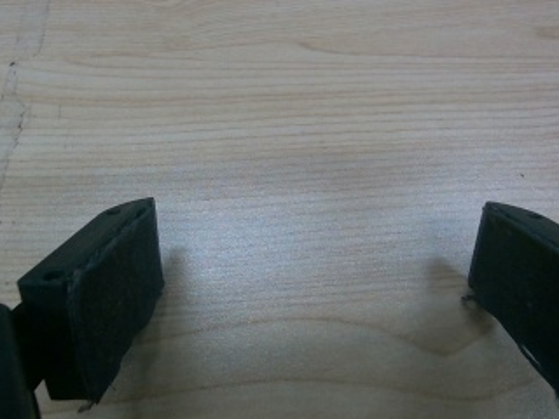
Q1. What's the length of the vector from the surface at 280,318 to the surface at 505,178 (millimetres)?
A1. 105 millimetres

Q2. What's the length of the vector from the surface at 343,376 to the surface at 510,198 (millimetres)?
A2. 95 millimetres

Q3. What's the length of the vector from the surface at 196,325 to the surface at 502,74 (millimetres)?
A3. 169 millimetres

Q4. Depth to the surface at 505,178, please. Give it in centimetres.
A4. 15.0 centimetres

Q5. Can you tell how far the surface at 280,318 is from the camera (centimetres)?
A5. 12.9 centimetres

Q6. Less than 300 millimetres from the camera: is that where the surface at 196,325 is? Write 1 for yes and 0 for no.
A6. 1

